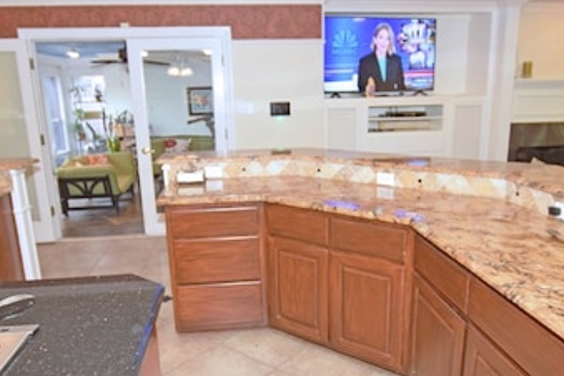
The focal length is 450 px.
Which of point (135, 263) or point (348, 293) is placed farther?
point (135, 263)

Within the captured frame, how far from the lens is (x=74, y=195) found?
598 centimetres

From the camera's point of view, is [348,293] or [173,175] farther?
[173,175]

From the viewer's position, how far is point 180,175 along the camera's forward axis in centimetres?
294

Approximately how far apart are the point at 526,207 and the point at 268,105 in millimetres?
3146

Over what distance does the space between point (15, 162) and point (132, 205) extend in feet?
11.0

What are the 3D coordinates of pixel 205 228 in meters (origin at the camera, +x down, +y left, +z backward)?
(0.24, 0.44, -2.63)

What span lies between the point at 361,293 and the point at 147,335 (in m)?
1.42

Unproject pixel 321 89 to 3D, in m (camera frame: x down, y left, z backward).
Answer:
(-1.06, -0.43, -4.94)

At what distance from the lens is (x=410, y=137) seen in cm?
535

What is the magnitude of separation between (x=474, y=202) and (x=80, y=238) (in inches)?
164

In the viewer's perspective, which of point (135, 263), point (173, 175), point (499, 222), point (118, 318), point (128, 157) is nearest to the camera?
point (118, 318)

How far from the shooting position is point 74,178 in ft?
19.2

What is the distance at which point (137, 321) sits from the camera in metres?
1.09

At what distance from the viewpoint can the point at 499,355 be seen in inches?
53.9

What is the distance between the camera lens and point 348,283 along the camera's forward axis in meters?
2.29

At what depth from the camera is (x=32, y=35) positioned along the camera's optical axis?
14.6 feet

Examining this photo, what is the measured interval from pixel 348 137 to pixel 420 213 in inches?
127

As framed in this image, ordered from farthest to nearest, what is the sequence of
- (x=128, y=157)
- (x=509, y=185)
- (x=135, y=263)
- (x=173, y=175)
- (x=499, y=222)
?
(x=128, y=157) → (x=135, y=263) → (x=173, y=175) → (x=509, y=185) → (x=499, y=222)

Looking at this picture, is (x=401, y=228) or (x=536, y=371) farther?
(x=401, y=228)

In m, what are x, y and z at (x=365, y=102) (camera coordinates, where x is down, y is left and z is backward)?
(-0.97, -0.95, -5.18)

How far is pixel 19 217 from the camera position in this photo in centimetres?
315

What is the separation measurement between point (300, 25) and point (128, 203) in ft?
11.7
